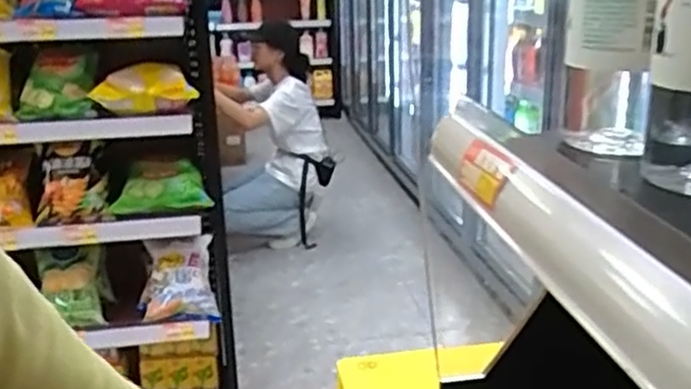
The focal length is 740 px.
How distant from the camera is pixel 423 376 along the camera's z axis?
2.464 feet

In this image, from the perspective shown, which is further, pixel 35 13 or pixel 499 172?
pixel 35 13

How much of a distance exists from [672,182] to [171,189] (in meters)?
1.370

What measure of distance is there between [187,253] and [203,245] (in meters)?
0.039

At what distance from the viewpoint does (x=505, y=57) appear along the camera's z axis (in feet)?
9.147

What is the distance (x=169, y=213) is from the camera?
61.59 inches

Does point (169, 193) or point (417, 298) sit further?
point (417, 298)

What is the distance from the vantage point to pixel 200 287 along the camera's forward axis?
1.654 metres

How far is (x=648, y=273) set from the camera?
24.0 cm

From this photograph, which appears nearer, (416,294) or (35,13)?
(35,13)

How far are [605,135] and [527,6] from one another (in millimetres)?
2445

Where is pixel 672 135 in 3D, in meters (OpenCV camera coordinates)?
(0.191, -0.034, 0.432)

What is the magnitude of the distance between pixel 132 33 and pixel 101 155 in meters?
0.290

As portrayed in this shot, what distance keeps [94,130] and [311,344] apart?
117.8cm

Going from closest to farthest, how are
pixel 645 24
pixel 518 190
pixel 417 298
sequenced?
pixel 518 190 → pixel 645 24 → pixel 417 298

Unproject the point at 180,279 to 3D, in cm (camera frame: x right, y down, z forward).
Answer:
(-37.1, 19.0, 165.3)

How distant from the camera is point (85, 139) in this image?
1542mm

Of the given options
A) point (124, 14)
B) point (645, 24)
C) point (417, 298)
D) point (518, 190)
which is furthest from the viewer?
point (417, 298)

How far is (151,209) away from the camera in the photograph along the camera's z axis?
156.6 cm

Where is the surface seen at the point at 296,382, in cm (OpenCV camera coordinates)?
(-14.6, 56.5, 221.8)

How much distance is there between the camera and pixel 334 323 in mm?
2547

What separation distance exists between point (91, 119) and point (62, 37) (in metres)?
0.177

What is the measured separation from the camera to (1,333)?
0.224 m
